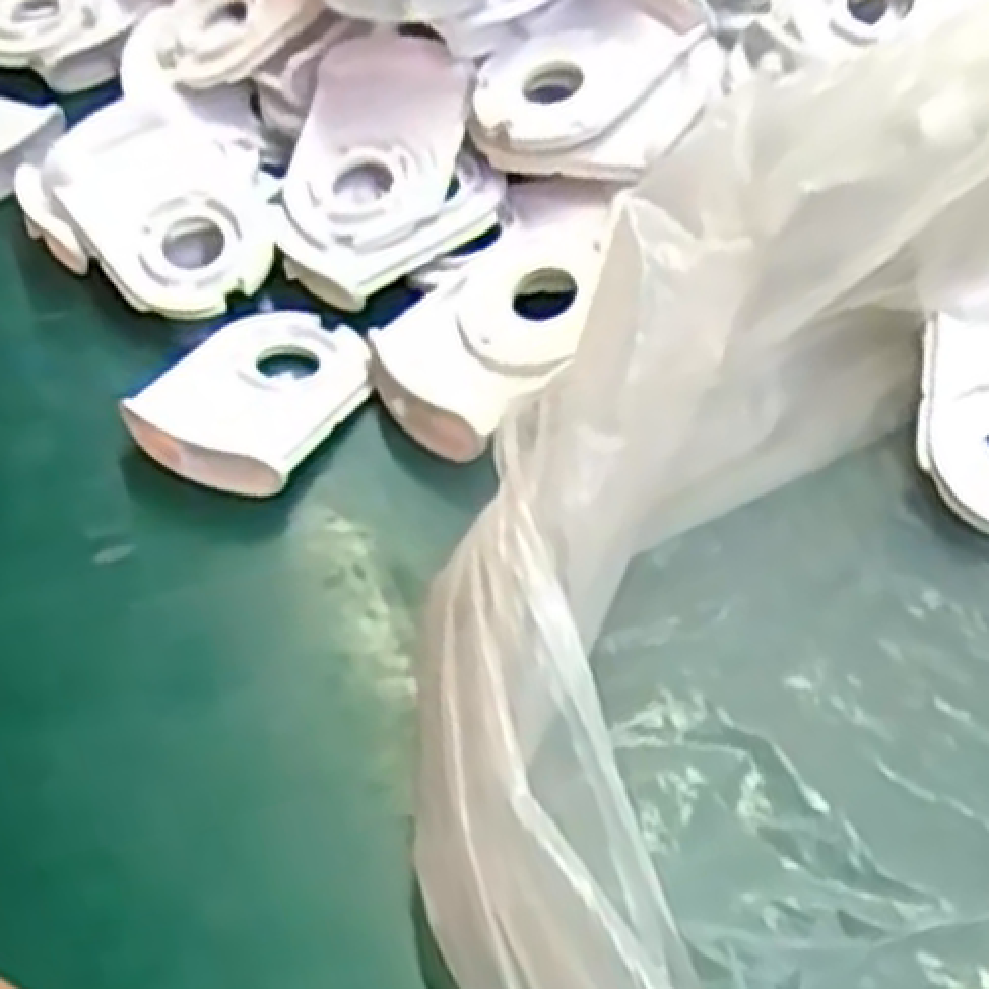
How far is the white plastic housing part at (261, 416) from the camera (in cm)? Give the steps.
Endpoints: (169, 473), (353, 329)
True span ≈ 7.3 cm
Span in pixels = √((353 - 169)² + (473 - 329)²) = 234 px
Focal length ≈ 1470 px
Distance = focal length · true span / span in pixels = 1470 · 7.3 / 234 = 45.9 cm
